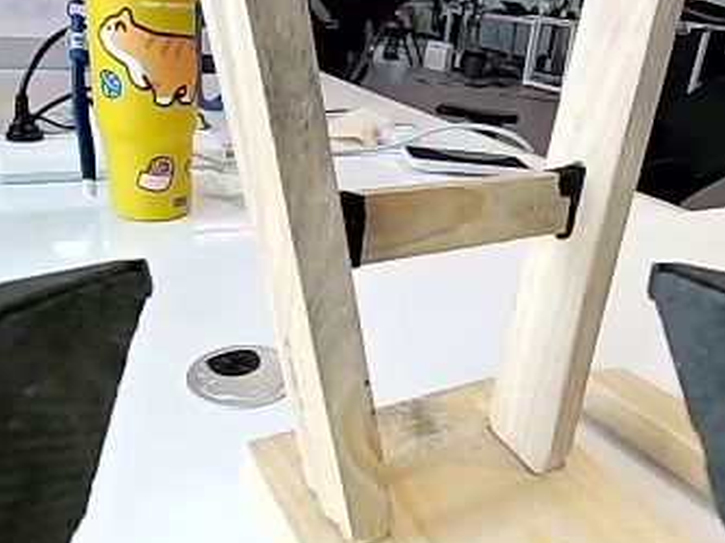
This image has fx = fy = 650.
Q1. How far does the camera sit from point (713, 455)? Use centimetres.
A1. 7.8 cm

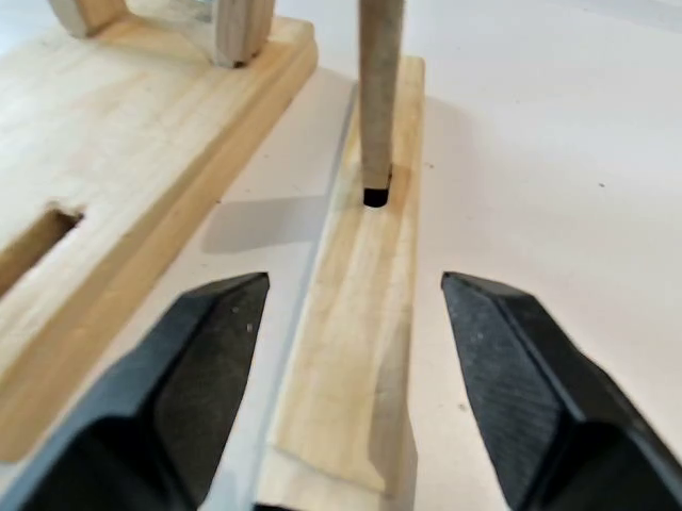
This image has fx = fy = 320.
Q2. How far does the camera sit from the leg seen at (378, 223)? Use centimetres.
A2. 11.8 cm

